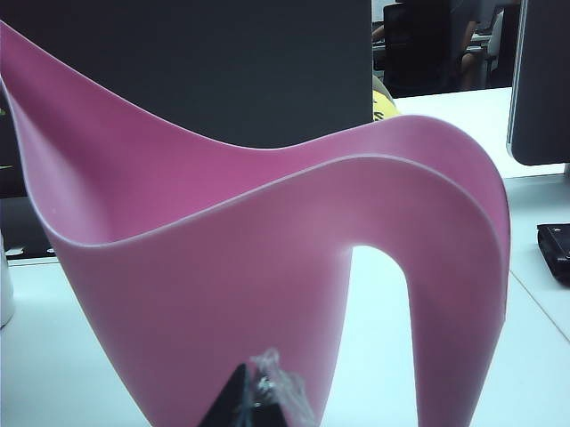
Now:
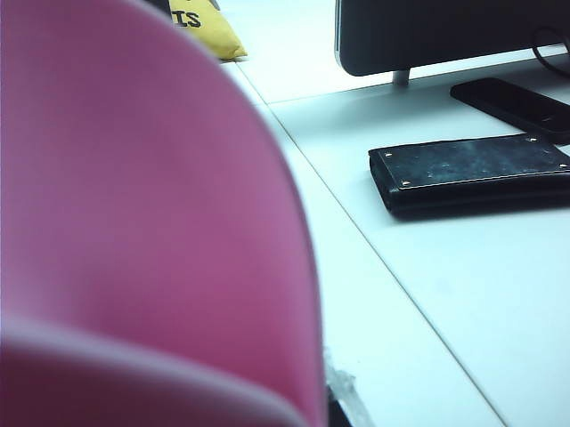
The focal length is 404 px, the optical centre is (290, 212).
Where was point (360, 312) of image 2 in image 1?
[523, 348]
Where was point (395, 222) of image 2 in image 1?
[561, 287]
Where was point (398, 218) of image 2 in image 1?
[563, 283]
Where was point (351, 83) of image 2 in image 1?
[522, 171]
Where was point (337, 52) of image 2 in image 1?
[509, 144]
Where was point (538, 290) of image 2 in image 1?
out of view
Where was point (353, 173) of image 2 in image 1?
[520, 244]
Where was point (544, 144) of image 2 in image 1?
out of view
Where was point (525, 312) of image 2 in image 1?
out of view
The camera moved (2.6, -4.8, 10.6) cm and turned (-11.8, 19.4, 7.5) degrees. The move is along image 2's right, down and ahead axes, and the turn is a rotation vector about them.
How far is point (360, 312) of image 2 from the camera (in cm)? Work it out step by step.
In image 1: (523, 348)
Lens distortion: small
With the camera's turn undone = (523, 348) rotated by (11.8, -19.4, -7.5) degrees = (368, 231)
Parallax in y = 231 − 312 = -81 px
Pixels from centre = 231 − 212 = 19 px
Depth = (focal length × move down − pixels from centre × move ahead) ÷ parallax = (404 × (-4.8) − 19 × 10.6) ÷ (-81) = (-1939.2 − 201.4) ÷ (-81) = -2140.6 ÷ (-81) = 26.4 cm
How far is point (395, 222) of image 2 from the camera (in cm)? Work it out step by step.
In image 1: (561, 287)
Lens distortion: small
With the camera's turn undone = (561, 287) rotated by (11.8, -19.4, -7.5) degrees = (394, 175)
Parallax in y = 175 − 222 = -47 px
Pixels from centre = 175 − 212 = -37 px
Depth = (focal length × move down − pixels from centre × move ahead) ÷ parallax = (404 × (-4.8) − (-37) × 10.6) ÷ (-47) = (-1939.2 − (-392.2)) ÷ (-47) = -1547 ÷ (-47) = 32.9 cm
